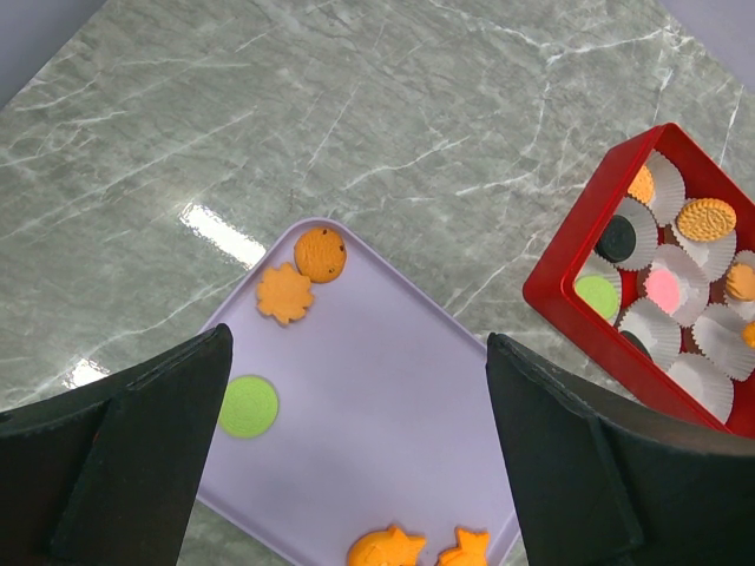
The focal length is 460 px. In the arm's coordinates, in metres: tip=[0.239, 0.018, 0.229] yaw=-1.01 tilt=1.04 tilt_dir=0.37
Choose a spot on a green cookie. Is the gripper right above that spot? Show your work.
Green cookie: at (250, 401)
Going straight down, the gripper lands at: (281, 343)
Gap right in the picture ≈ -0.021 m
Gap up in the picture ≈ -0.042 m
Picture right, in the arm's axes = (cos(yaw), sin(yaw)) = (cos(-1.01), sin(-1.01)) = (0.532, -0.847)
Picture up, in the arm's axes = (-sin(yaw), cos(yaw)) = (0.847, 0.532)
Move = gap right × picture right + gap up × picture up = -0.021 × (0.532, -0.847) + (-0.042) × (0.847, 0.532) = (-0.047, -0.005) m
Goal = tip + move = (0.239, 0.018) + (-0.047, -0.005) = (0.192, 0.013) m
Length of the move = √((-0.047)² + (-0.005)²) = 0.047 m
Lined up (within 0.02 m)? 0.047 ≥ 0.02, so no
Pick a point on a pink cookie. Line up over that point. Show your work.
Pink cookie: at (662, 285)
Going straight down, the gripper lands at: (281, 343)
Gap right in the picture ≈ 0.367 m
Gap up in the picture ≈ 0.061 m
Picture right, in the arm's axes = (cos(yaw), sin(yaw)) = (cos(-1.01), sin(-1.01)) = (0.532, -0.847)
Picture up, in the arm's axes = (-sin(yaw), cos(yaw)) = (0.847, 0.532)
Move = gap right × picture right + gap up × picture up = 0.367 × (0.532, -0.847) + 0.061 × (0.847, 0.532) = (0.247, -0.278) m
Goal = tip + move = (0.239, 0.018) + (0.247, -0.278) = (0.486, -0.260) m
Length of the move = √(0.247² + (-0.278)²) = 0.372 m
Already lined up (within 0.02 m)? 0.372 ≥ 0.02, so no
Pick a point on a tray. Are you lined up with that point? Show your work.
Tray: at (381, 439)
Going straight down, the gripper lands at: (281, 343)
Gap right in the picture ≈ 0.082 m
Gap up in the picture ≈ -0.075 m
Picture right, in the arm's axes = (cos(yaw), sin(yaw)) = (cos(-1.01), sin(-1.01)) = (0.532, -0.847)
Picture up, in the arm's axes = (-sin(yaw), cos(yaw)) = (0.847, 0.532)
Move = gap right × picture right + gap up × picture up = 0.082 × (0.532, -0.847) + (-0.075) × (0.847, 0.532) = (-0.020, -0.109) m
Goal = tip + move = (0.239, 0.018) + (-0.020, -0.109) = (0.219, -0.091) m
Length of the move = √((-0.020)² + (-0.109)²) = 0.111 m
Lined up (within 0.02 m)? 0.111 ≥ 0.02, so no
